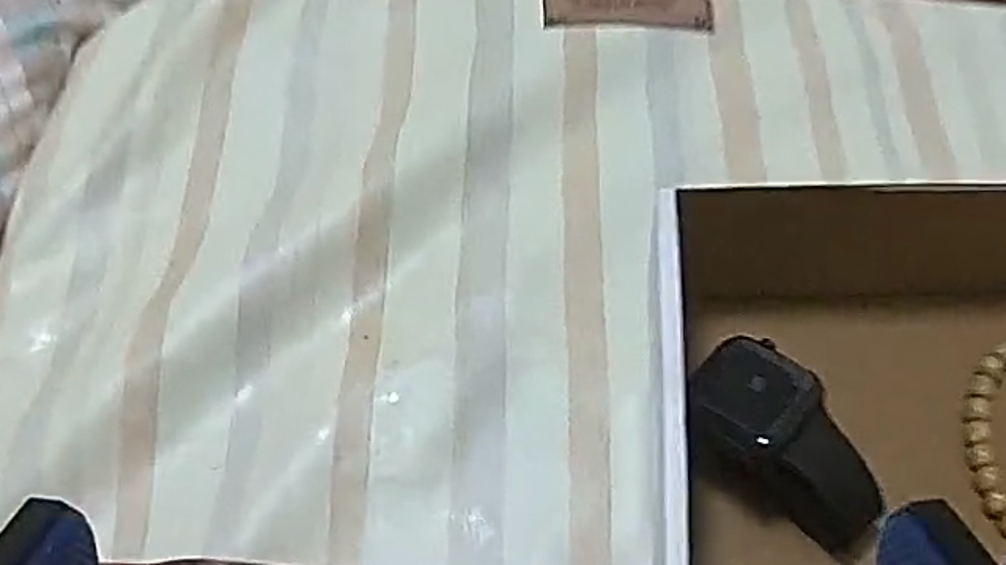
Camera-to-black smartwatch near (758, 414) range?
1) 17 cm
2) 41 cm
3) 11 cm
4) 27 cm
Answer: 4)
